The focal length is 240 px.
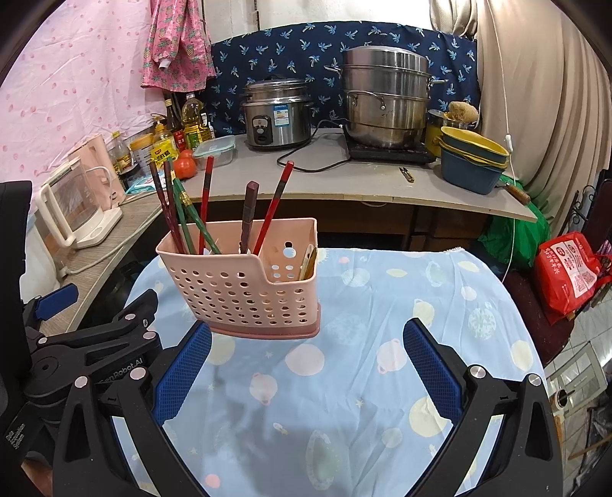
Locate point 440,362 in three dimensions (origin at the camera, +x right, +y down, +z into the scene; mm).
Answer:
(47, 37, 68)

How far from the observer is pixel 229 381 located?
0.26 m

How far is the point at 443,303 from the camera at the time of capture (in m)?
0.31

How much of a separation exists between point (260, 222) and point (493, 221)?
0.78 meters

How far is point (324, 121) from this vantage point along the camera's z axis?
96.1 centimetres

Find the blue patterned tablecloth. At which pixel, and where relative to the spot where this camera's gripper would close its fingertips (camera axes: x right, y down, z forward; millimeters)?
(383, 344), offset (97, 77, 154)

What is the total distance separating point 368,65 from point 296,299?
24.61 inches

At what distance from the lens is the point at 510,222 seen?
0.59 metres

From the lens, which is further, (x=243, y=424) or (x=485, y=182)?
(x=485, y=182)

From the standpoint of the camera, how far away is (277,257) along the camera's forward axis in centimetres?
29.5

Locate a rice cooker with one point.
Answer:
[277,115]

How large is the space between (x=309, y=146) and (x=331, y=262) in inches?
22.79

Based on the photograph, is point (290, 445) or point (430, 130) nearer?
point (290, 445)

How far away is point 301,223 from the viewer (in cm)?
26.3

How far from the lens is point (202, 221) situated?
0.26 metres

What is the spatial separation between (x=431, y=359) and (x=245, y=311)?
0.774ft

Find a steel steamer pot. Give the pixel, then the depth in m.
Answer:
[384, 99], 0.518 m

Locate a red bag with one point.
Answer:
(566, 272)

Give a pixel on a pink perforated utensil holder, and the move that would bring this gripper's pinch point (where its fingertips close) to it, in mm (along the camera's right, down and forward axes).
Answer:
(245, 283), offset (-68, -8, 119)

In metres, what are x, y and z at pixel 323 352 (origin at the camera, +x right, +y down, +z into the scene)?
(0.020, 0.122, 0.285)

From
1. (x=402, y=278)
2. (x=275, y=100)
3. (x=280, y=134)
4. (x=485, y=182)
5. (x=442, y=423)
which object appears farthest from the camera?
(x=280, y=134)

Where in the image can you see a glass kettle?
(77, 207)

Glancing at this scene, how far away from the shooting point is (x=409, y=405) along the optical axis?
0.22m
